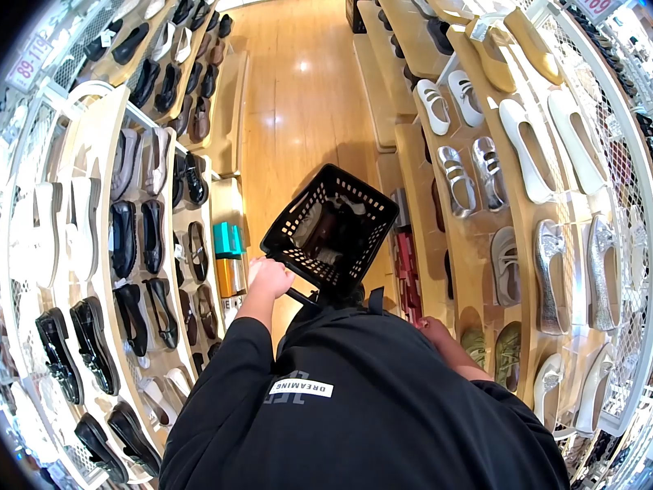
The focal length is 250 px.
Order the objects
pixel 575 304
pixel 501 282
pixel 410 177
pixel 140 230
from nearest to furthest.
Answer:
pixel 575 304 → pixel 501 282 → pixel 140 230 → pixel 410 177

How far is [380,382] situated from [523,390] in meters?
0.410

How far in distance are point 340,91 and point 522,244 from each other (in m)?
1.564

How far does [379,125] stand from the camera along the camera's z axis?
4.561 feet

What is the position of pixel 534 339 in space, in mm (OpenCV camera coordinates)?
(429, 197, 361)

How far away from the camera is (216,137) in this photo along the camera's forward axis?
1.405m

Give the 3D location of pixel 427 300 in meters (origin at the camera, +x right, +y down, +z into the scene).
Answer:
(0.421, 0.231, 0.972)

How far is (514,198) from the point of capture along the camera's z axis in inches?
15.60

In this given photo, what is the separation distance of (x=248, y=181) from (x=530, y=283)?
1499mm

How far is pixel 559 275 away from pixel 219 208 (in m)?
1.517

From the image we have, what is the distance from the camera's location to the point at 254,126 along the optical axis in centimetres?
150.9

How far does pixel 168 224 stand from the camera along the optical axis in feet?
2.364

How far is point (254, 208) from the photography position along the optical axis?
4.945 ft

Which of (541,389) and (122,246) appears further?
(122,246)

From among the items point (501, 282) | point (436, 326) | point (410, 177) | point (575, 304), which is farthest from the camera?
point (410, 177)

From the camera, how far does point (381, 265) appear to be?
147.8 cm

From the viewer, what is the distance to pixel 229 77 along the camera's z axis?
1426mm

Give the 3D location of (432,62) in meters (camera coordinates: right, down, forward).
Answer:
(0.396, -0.717, 0.720)

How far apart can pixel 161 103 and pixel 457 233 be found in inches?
45.73

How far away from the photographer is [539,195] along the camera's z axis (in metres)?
0.339

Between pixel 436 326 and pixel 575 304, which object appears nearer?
pixel 575 304

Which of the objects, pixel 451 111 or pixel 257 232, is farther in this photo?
pixel 257 232

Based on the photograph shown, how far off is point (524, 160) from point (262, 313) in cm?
62.4
